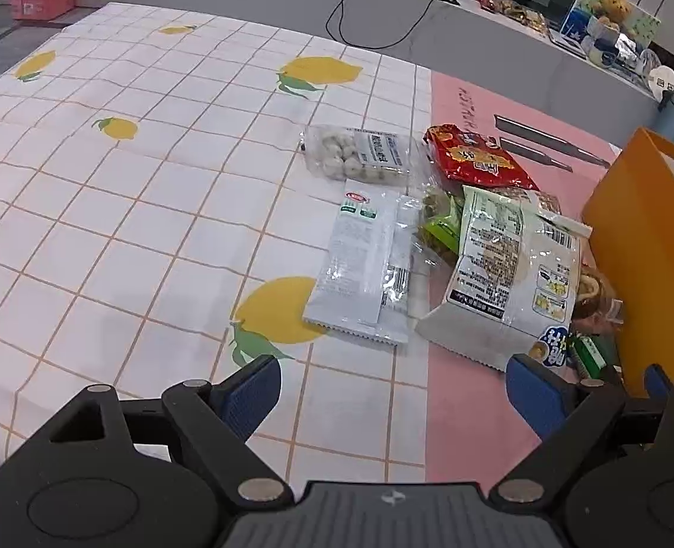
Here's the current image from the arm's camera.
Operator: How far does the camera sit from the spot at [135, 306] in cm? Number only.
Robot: 24.3
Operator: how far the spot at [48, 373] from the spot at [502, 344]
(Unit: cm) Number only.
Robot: 26.8
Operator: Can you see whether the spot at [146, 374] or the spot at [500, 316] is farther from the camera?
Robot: spot at [500, 316]
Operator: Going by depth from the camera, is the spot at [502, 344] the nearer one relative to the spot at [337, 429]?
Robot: No
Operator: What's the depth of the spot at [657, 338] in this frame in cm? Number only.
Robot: 25.2
